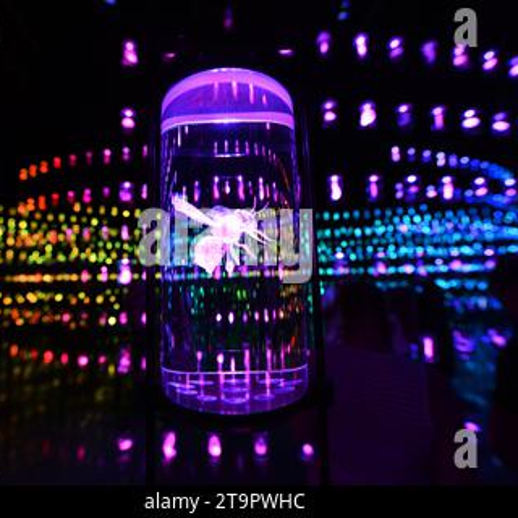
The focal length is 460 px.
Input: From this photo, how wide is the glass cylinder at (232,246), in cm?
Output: 21.2 centimeters.
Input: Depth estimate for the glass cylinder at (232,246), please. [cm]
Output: 64.6 centimeters.
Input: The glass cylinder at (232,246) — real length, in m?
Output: 0.500 meters.
